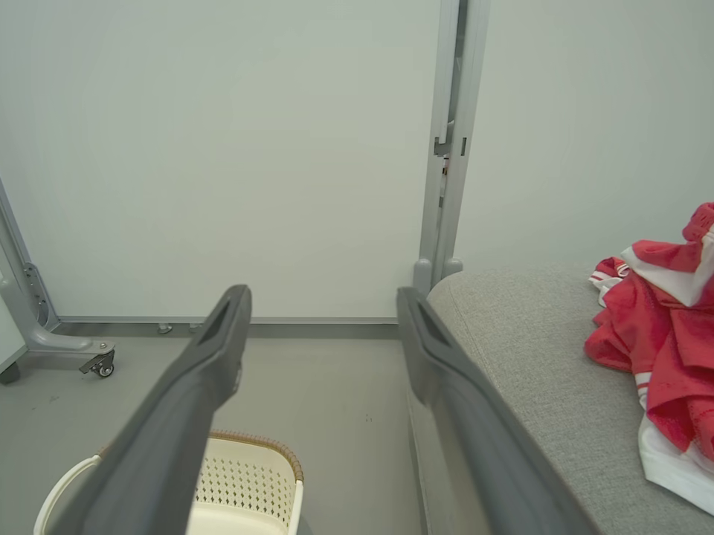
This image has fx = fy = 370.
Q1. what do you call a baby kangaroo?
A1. a joey

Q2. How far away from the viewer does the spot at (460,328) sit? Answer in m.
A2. About 0.457 m

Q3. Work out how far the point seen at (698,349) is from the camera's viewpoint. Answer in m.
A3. About 0.277 m

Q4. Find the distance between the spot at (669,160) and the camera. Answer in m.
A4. About 0.768 m

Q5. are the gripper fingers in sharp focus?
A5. no, they look a bit blurry

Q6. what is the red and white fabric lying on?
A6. a grey cushioned seat

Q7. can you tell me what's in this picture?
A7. a robot gripper's two grey fingers reach out over a grey floor, with a cream basket below, red and white fabric on a grey padded seat to the right, and white panels behind.

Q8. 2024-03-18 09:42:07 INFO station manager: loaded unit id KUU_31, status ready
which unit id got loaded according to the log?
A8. the log says unit id KUU_31 was loaded.

